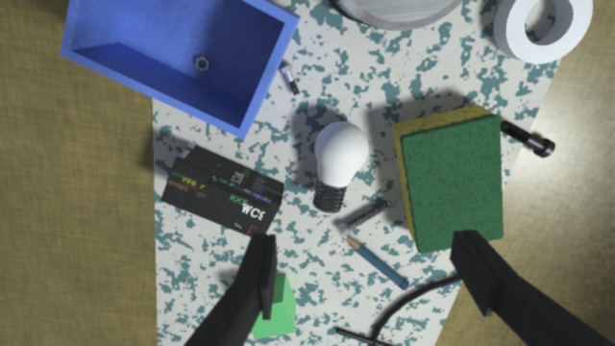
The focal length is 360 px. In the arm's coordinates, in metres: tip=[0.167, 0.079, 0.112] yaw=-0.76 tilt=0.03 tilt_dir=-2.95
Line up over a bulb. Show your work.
Bulb: pixel (337, 163)
Going straight down, the gripper lands at: (335, 115)
Gap right in the picture ≈ 0.000 m
Gap up in the picture ≈ -0.026 m
Picture right, in the arm's axes = (cos(yaw), sin(yaw)) = (cos(-0.76), sin(-0.76)) = (0.725, -0.689)
Picture up, in the arm's axes = (-sin(yaw), cos(yaw)) = (0.689, 0.725)
Move = gap right × picture right + gap up × picture up = 0.000 × (0.725, -0.689) + (-0.026) × (0.689, 0.725) = (-0.018, -0.019) m
Target = tip + move = (0.167, 0.079) + (-0.018, -0.019) = (0.149, 0.060) m
Length of the move = √((-0.018)² + (-0.019)²) = 0.026 m
Lined up to begin with (within 0.02 m)? 0.026 ≥ 0.02, so no
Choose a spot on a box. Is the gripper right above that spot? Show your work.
Box: pixel (223, 191)
Going straight down, the gripper lands at: (335, 115)
Gap right in the picture ≈ -0.090 m
Gap up in the picture ≈ -0.049 m
Picture right, in the arm's axes = (cos(yaw), sin(yaw)) = (cos(-0.76), sin(-0.76)) = (0.725, -0.689)
Picture up, in the arm's axes = (-sin(yaw), cos(yaw)) = (0.689, 0.725)
Move = gap right × picture right + gap up × picture up = -0.090 × (0.725, -0.689) + (-0.049) × (0.689, 0.725) = (-0.099, 0.026) m
Target = tip + move = (0.167, 0.079) + (-0.099, 0.026) = (0.068, 0.105) m
Length of the move = √((-0.099)² + 0.026²) = 0.102 m
Lined up (within 0.02 m)? 0.102 ≥ 0.02, so no
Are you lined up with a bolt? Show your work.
Bolt: pixel (289, 78)
Going straight down, the gripper lands at: (335, 115)
Gap right in the picture ≈ -0.036 m
Gap up in the picture ≈ 0.032 m
Picture right, in the arm's axes = (cos(yaw), sin(yaw)) = (cos(-0.76), sin(-0.76)) = (0.725, -0.689)
Picture up, in the arm's axes = (-sin(yaw), cos(yaw)) = (0.689, 0.725)
Move = gap right × picture right + gap up × picture up = -0.036 × (0.725, -0.689) + 0.032 × (0.689, 0.725) = (-0.004, 0.048) m
Target = tip + move = (0.167, 0.079) + (-0.004, 0.048) = (0.163, 0.127) m
Length of the move = √((-0.004)² + 0.048²) = 0.048 m
Lined up (within 0.02 m)? 0.048 ≥ 0.02, so no
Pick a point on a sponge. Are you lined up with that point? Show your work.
Sponge: pixel (451, 176)
Going straight down, the gripper lands at: (335, 115)
Gap right in the picture ≈ 0.088 m
Gap up in the picture ≈ -0.040 m
Picture right, in the arm's axes = (cos(yaw), sin(yaw)) = (cos(-0.76), sin(-0.76)) = (0.725, -0.689)
Picture up, in the arm's axes = (-sin(yaw), cos(yaw)) = (0.689, 0.725)
Move = gap right × picture right + gap up × picture up = 0.088 × (0.725, -0.689) + (-0.040) × (0.689, 0.725) = (0.036, -0.090) m
Target = tip + move = (0.167, 0.079) + (0.036, -0.090) = (0.203, -0.011) m
Length of the move = √(0.036² + (-0.090)²) = 0.097 m
Lined up (within 0.02 m)? 0.097 ≥ 0.02, so no
